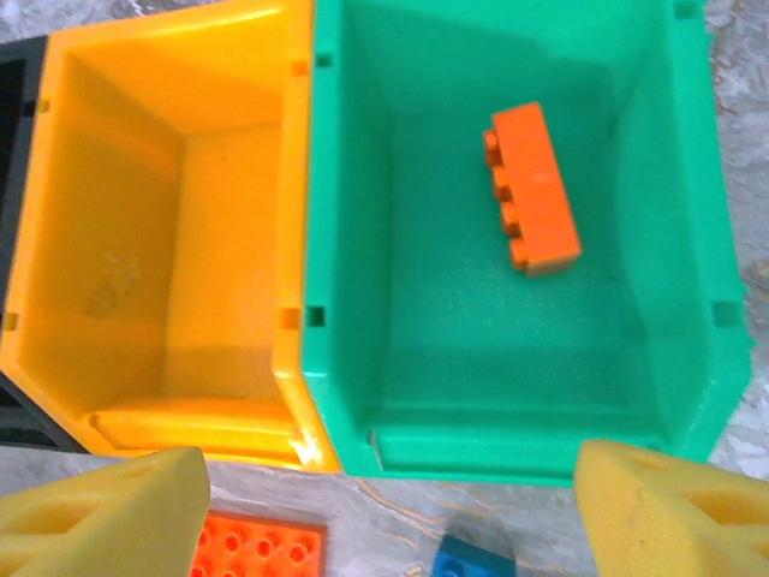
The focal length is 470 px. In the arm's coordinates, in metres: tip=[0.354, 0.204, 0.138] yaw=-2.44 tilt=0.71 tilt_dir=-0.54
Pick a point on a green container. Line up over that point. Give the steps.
Green container: pixel (452, 366)
Where the gripper would land: (447, 434)
Gap right in the image ≈ -0.003 m
Gap up in the image ≈ 0.026 m
Image right, in the arm's axes = (cos(yaw), sin(yaw)) = (cos(-2.44), sin(-2.44)) = (-0.764, -0.645)
Image up, in the arm's axes = (-sin(yaw), cos(yaw)) = (0.645, -0.764)
Move = gap right × image right + gap up × image up = -0.003 × (-0.764, -0.645) + 0.026 × (0.645, -0.764) = (0.019, -0.018) m
New position = tip + move = (0.354, 0.204) + (0.019, -0.018) = (0.373, 0.186) m
Length of the move = √(0.019² + (-0.018)²) = 0.026 m
Lined up before the move (within 0.02 m)? 0.026 ≥ 0.02, so no
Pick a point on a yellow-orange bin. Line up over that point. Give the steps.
Yellow-orange bin: pixel (153, 303)
Where the gripper would land: (447, 434)
Gap right in the image ≈ -0.143 m
Gap up in the image ≈ 0.058 m
Image right, in the arm's axes = (cos(yaw), sin(yaw)) = (cos(-2.44), sin(-2.44)) = (-0.764, -0.645)
Image up, in the arm's axes = (-sin(yaw), cos(yaw)) = (0.645, -0.764)
Move = gap right × image right + gap up × image up = -0.143 × (-0.764, -0.645) + 0.058 × (0.645, -0.764) = (0.147, 0.048) m
New position = tip + move = (0.354, 0.204) + (0.147, 0.048) = (0.501, 0.252) m
Length of the move = √(0.147² + 0.048²) = 0.155 m
Lined up before the move (within 0.02 m)? 0.155 ≥ 0.02, so no
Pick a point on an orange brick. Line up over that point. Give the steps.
Orange brick: pixel (526, 183)
Where the gripper would land: (447, 434)
Gap right in the image ≈ 0.034 m
Gap up in the image ≈ 0.093 m
Image right, in the arm's axes = (cos(yaw), sin(yaw)) = (cos(-2.44), sin(-2.44)) = (-0.764, -0.645)
Image up, in the arm's axes = (-sin(yaw), cos(yaw)) = (0.645, -0.764)
Move = gap right × image right + gap up × image up = 0.034 × (-0.764, -0.645) + 0.093 × (0.645, -0.764) = (0.034, -0.093) m
New position = tip + move = (0.354, 0.204) + (0.034, -0.093) = (0.388, 0.111) m
Length of the move = √(0.034² + (-0.093)²) = 0.099 m
Lined up before the move (within 0.02 m)? 0.099 ≥ 0.02, so no
